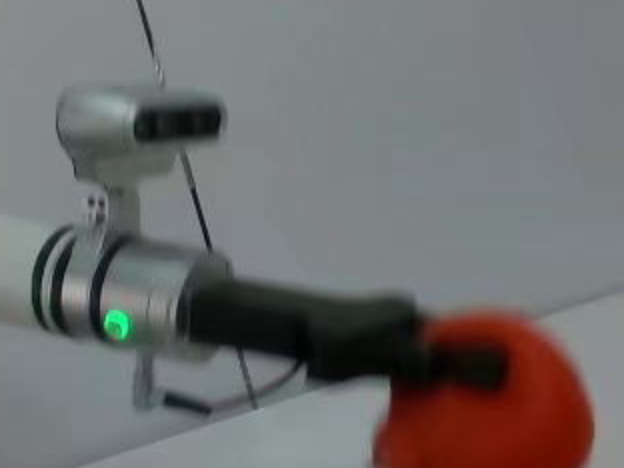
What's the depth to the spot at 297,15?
Looks like 86.4 centimeters.

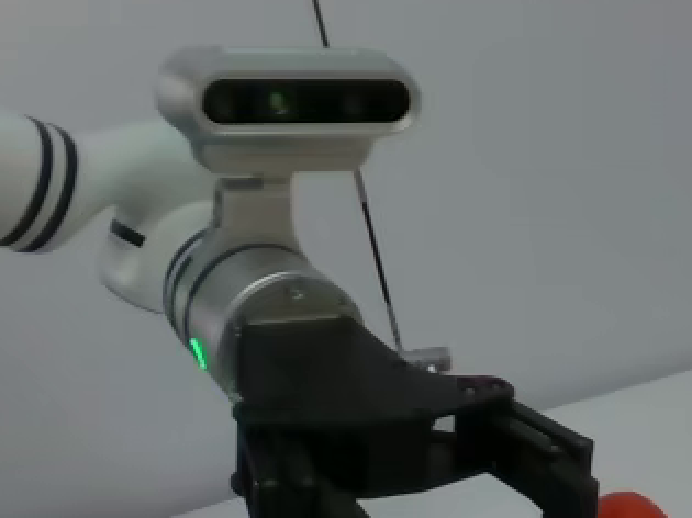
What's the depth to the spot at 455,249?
Looks like 89.2 centimeters.

